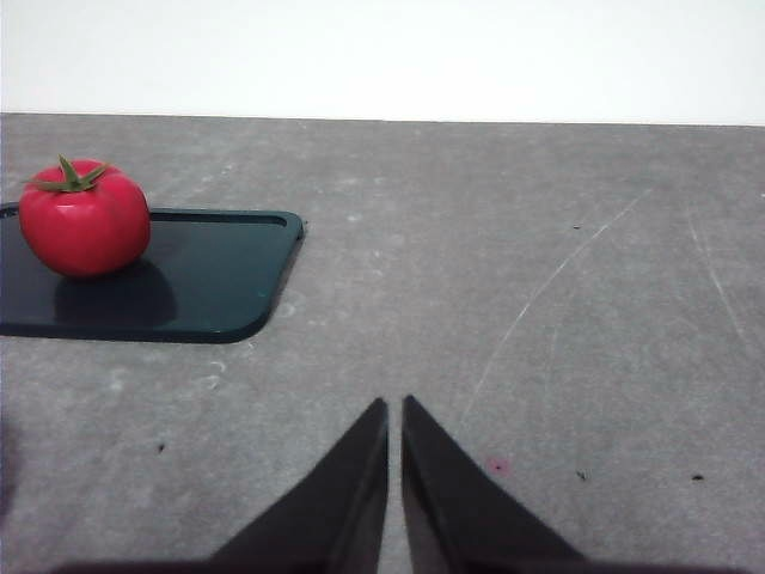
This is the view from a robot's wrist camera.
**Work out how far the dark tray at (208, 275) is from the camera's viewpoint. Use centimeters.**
Around 37.6 centimeters.

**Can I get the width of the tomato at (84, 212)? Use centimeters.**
About 7.5 centimeters across.

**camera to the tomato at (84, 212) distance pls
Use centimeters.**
About 33.6 centimeters.

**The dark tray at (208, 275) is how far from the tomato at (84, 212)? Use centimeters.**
~8.4 centimeters

